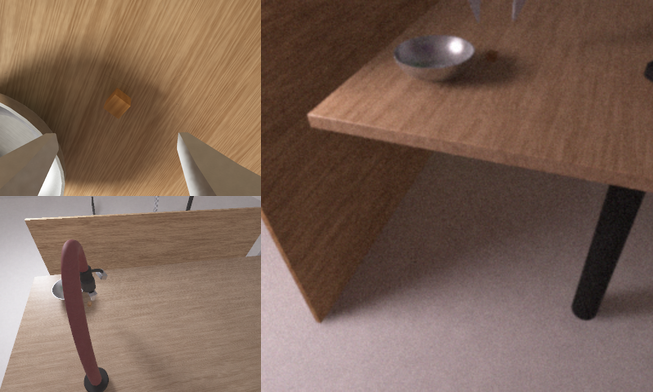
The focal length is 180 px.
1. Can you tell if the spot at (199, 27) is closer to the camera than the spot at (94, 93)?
Yep.
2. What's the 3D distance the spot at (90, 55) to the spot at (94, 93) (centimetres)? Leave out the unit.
3.9
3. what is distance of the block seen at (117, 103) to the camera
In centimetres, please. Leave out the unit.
17.4
